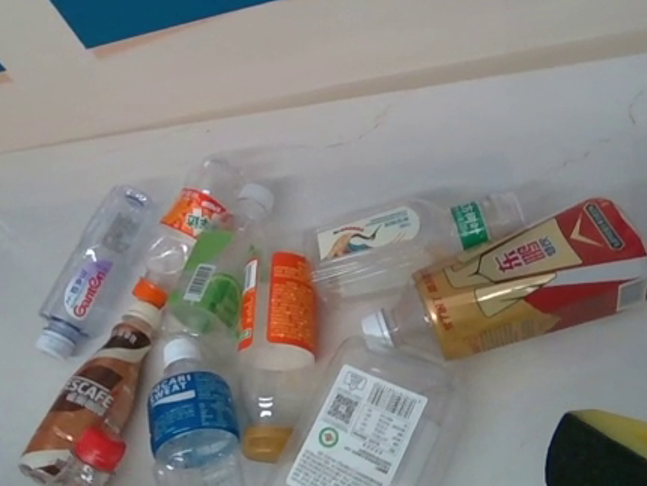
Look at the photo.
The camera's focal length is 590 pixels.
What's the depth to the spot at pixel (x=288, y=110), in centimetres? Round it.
65 cm.
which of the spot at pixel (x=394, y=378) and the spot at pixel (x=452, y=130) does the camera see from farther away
The spot at pixel (x=452, y=130).
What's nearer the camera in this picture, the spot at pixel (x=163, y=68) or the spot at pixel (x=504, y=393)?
The spot at pixel (x=504, y=393).
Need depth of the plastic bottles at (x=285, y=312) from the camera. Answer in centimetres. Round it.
44 cm.
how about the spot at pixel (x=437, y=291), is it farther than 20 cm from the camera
Yes.
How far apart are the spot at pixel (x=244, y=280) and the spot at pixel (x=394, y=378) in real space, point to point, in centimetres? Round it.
14 cm.
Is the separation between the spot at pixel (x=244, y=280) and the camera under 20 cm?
No.
